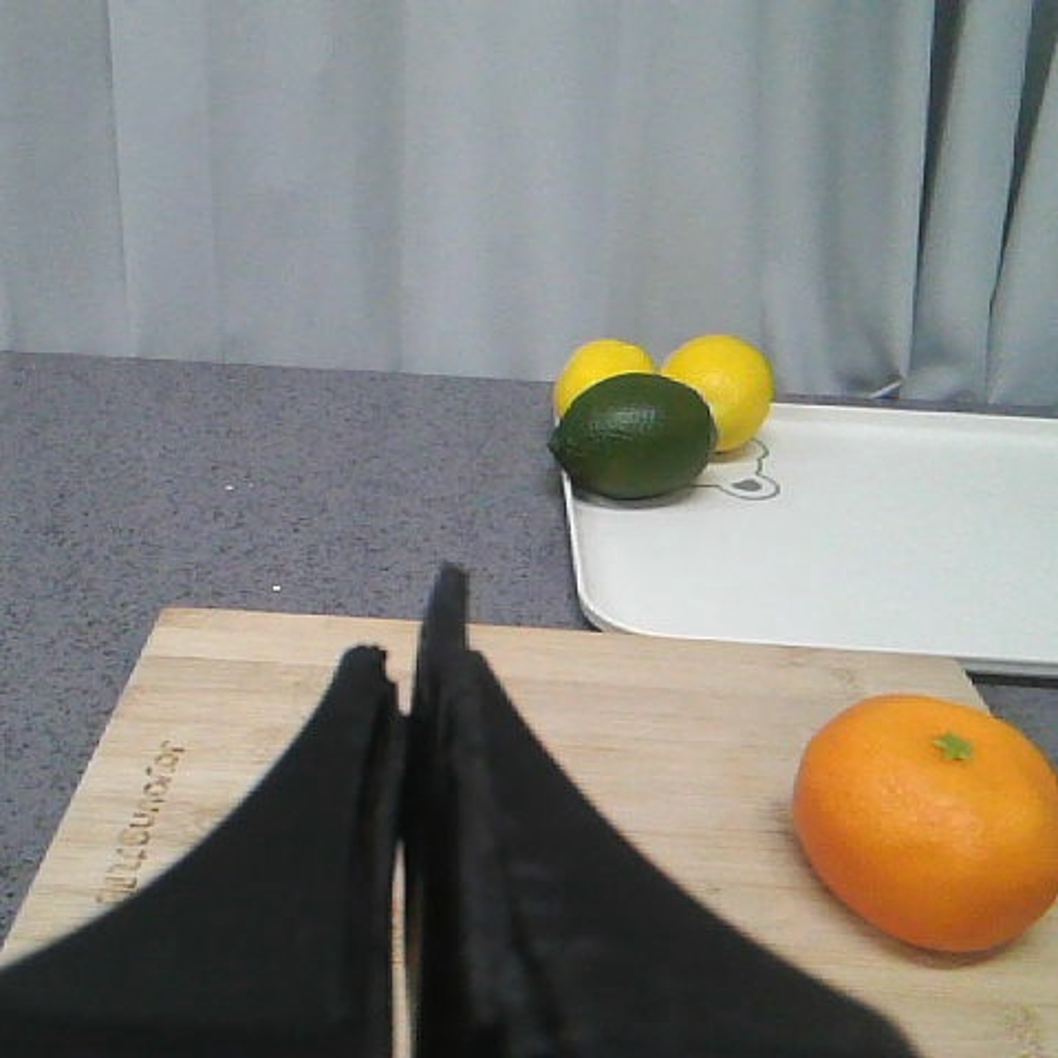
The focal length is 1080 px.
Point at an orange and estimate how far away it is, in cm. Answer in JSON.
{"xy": [931, 810], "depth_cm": 30.0}
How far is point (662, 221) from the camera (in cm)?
69.0
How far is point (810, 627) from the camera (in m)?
0.483
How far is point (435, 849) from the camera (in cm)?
9.6
